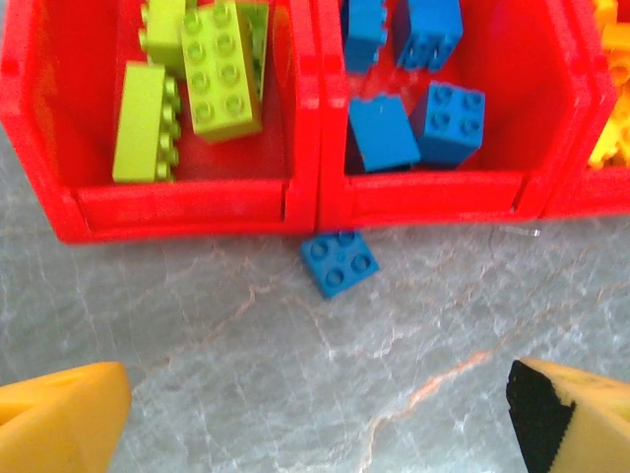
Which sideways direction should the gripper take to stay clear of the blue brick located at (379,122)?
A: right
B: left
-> B: left
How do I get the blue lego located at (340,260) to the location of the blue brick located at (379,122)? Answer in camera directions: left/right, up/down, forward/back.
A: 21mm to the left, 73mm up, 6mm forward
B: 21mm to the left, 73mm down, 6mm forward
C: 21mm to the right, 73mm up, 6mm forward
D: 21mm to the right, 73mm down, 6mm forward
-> C: 21mm to the right, 73mm up, 6mm forward
